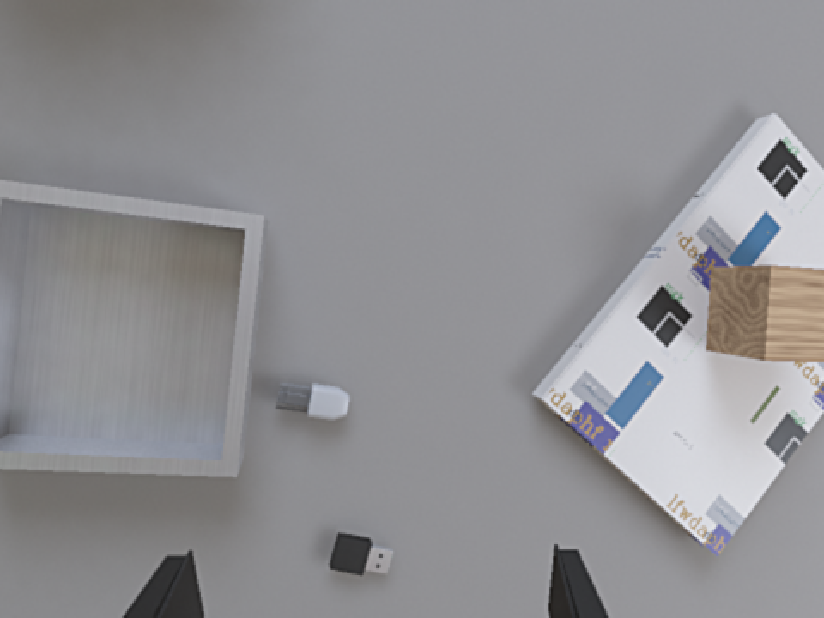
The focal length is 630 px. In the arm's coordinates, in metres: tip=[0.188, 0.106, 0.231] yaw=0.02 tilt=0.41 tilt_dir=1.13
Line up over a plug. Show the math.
Plug: at (313, 400)
Where the gripper would land: (335, 407)
Gap right in the image: about -0.011 m
Gap up in the image: about 0.003 m
Image right, in the arm's axes = (cos(yaw), sin(yaw)) = (cos(0.02), sin(0.02)) = (1.000, 0.020)
Image up, in the arm's axes = (-sin(yaw), cos(yaw)) = (-0.020, 1.000)
Move = gap right * image right + gap up * image up = -0.011 * (1.000, 0.020) + 0.003 * (-0.020, 1.000) = (-0.011, 0.003) m
Goal = tip + move = (0.188, 0.106) + (-0.011, 0.003) = (0.177, 0.109) m
Length of the move = sqrt((-0.011)^2 + 0.003^2) = 0.011 m
Lined up before moving (within 0.02 m)? 0.011 < 0.02, so yes
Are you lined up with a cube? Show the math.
Cube: at (778, 313)
Where the gripper would land: (335, 407)
Gap right in the image: about 0.209 m
Gap up in the image: about 0.047 m
Image right, in the arm's axes = (cos(yaw), sin(yaw)) = (cos(0.02), sin(0.02)) = (1.000, 0.020)
Image up, in the arm's axes = (-sin(yaw), cos(yaw)) = (-0.020, 1.000)
Move = gap right * image right + gap up * image up = 0.209 * (1.000, 0.020) + 0.047 * (-0.020, 1.000) = (0.208, 0.051) m
Goal = tip + move = (0.188, 0.106) + (0.208, 0.051) = (0.396, 0.157) m
Length of the move = sqrt(0.208^2 + 0.051^2) = 0.214 m
Lined up (within 0.02 m)? 0.214 >= 0.02, so no
